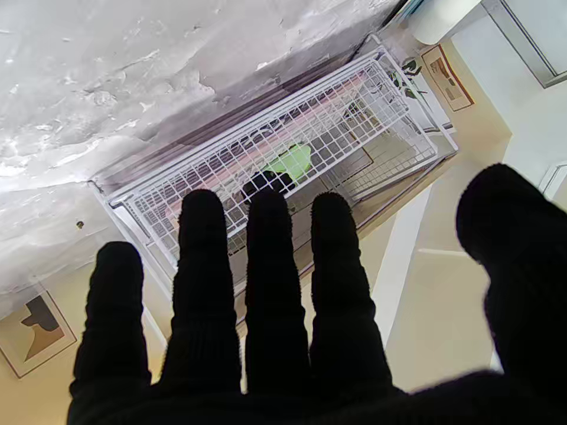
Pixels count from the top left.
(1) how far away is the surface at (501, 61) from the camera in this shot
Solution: ~775 millimeters.
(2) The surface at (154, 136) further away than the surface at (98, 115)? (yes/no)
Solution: Yes.
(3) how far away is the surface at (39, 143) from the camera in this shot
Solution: ~198 millimeters.
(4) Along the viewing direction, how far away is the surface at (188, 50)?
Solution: ~207 millimeters.
